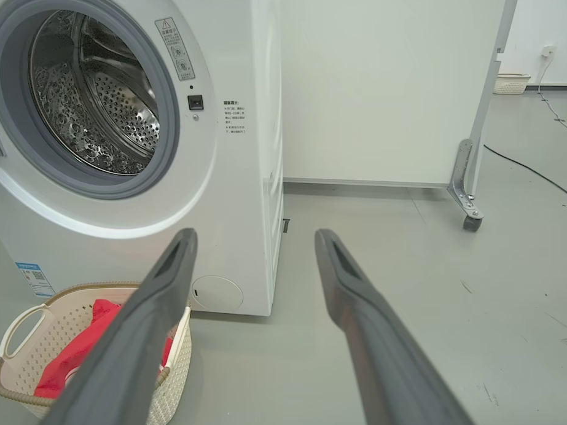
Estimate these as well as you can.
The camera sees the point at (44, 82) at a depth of 0.539m.
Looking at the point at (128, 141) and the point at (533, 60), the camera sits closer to the point at (128, 141).
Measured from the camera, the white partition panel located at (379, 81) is 0.918m away.
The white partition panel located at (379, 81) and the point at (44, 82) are 0.852m apart.
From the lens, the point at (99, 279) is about 0.599m away.
